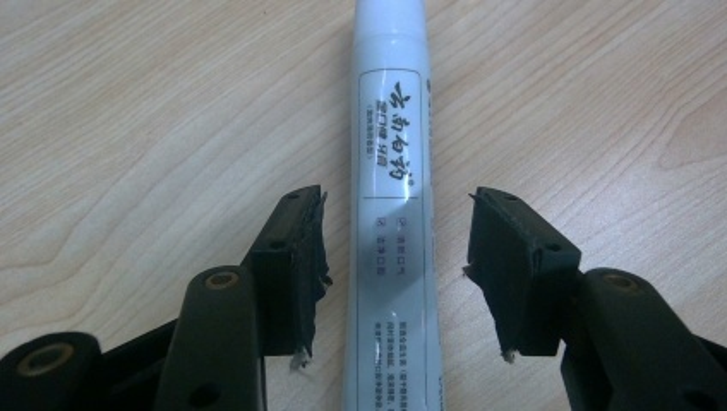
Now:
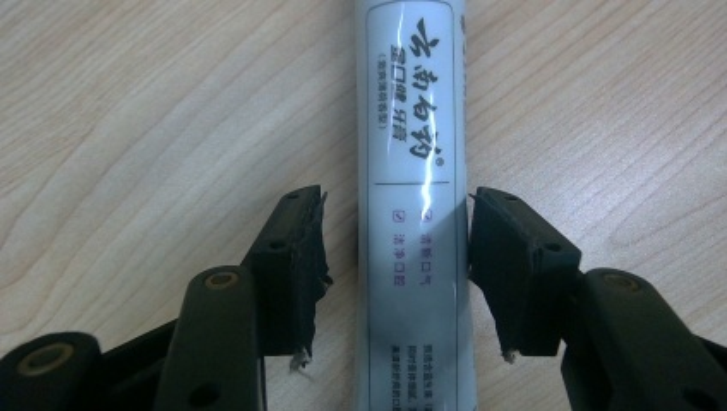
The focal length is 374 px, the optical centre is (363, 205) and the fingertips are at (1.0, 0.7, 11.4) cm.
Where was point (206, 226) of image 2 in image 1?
[228, 234]
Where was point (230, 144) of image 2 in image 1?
[251, 170]
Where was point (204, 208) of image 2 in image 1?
[228, 219]
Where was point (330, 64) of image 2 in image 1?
[330, 110]
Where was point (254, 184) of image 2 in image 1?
[268, 201]
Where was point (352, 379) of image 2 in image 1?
[342, 377]
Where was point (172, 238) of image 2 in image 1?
[199, 245]
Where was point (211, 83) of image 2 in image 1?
[239, 122]
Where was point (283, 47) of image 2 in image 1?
[295, 97]
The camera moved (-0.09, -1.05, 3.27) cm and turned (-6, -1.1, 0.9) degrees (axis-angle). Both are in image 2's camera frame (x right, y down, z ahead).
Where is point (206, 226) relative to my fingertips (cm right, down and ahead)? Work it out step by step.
In image 1: (228, 234)
Lens distortion: small
Corrected for the turn = (228, 234) rotated by (6, 1.1, -0.9) degrees = (237, 197)
Disparity in x = 237 - 206 = 31 px
Pixels from centre = 237 - 363 = -126 px
Depth = (focal length · move right - pixels from centre · move ahead) / disparity = (374 · (-0.09) - (-126) · 3.27) / 31 = (-33.66 - (-412.02)) / 31 = 378.36 / 31 = 12.2 cm
Right of the camera = (x - centre x) · depth / focal length = (206 - 363) · 12.2 / 374 = -5.1 cm
Down from the camera = (y - centre y) · depth / focal length = (226 - 205) · 12.2 / 374 = 0.7 cm
From the fingertips = (right, down, depth) - fingertips = (-5.1, 0.7, 12.2) - (1.0, 0.7, 11.4) = (-6.1, 0.0, 0.8) cm
Would the fingertips close on that exact spot? no
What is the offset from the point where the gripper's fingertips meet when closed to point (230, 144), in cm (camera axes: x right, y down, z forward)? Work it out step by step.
In image 1: (251, 170)
Lens distortion: small
Corrected for the turn = (251, 170) rotated by (6, 1.1, -0.9) degrees = (256, 132)
Disparity in x = 256 - 230 = 26 px
Pixels from centre = 256 - 363 = -107 px
Depth = (focal length · move right - pixels from centre · move ahead) / disparity = (374 · (-0.09) - (-107) · 3.27) / 26 = (-33.66 - (-349.89)) / 26 = 316.23 / 26 = 12.2 cm
Right of the camera = (x - centre x) · depth / focal length = (230 - 363) · 12.2 / 374 = -4.3 cm
Down from the camera = (y - centre y) · depth / focal length = (144 - 205) · 12.2 / 374 = -2.0 cm
From the fingertips = (right, down, depth) - fingertips = (-4.3, -2.0, 12.2) - (1.0, 0.7, 11.4) = (-5.3, -2.7, 0.8) cm
Would the fingertips close on that exact spot? no
